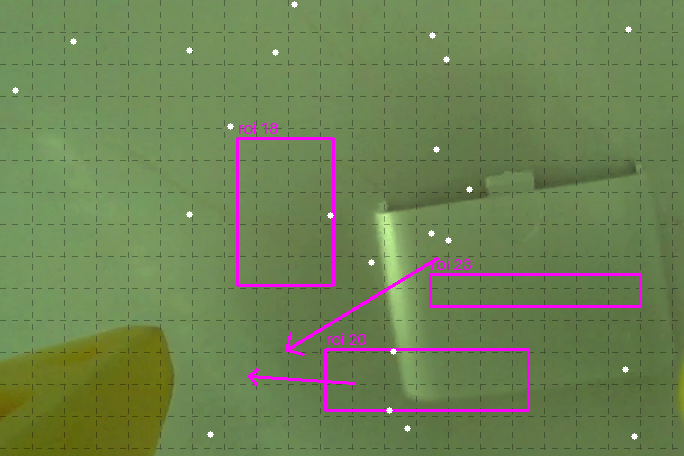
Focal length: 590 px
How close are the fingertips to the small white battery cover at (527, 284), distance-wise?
35 mm.

